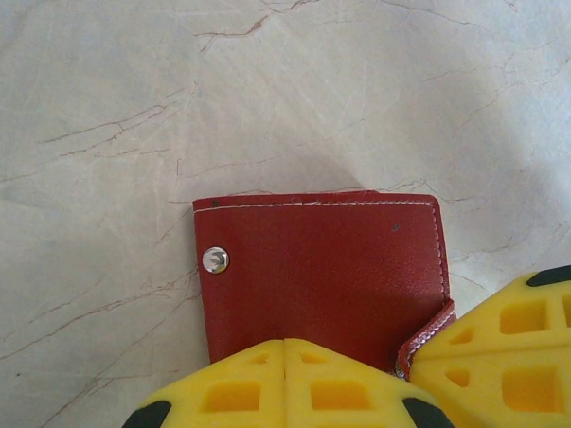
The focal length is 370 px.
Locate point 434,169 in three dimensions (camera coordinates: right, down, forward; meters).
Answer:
(0.064, -0.019, 0.160)

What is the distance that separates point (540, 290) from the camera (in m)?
0.092

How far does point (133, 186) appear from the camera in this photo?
0.314 feet

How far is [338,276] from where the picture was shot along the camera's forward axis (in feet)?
0.344

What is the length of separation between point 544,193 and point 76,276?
23.1 centimetres

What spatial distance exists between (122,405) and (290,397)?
1.88 inches

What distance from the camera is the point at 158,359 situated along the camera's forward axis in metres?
0.091

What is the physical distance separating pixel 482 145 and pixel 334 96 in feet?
0.299

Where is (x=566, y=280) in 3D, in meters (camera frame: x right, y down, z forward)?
(0.068, 0.016, 0.089)

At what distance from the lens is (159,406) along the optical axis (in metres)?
0.060

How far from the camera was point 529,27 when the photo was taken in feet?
0.761

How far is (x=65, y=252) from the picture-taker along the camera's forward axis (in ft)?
0.280

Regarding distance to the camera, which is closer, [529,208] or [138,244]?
[138,244]

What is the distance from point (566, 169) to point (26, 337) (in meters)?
0.277

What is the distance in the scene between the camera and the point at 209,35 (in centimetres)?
11.5

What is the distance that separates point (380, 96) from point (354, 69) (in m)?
0.015

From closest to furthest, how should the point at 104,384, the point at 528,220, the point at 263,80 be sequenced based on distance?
the point at 104,384 < the point at 263,80 < the point at 528,220

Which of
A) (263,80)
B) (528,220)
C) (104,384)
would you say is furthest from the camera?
(528,220)

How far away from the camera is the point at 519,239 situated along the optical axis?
18.6 cm

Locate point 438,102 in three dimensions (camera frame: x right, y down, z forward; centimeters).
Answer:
(7.0, -5.1, 17.0)

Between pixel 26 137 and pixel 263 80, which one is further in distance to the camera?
pixel 263 80

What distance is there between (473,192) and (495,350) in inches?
4.14
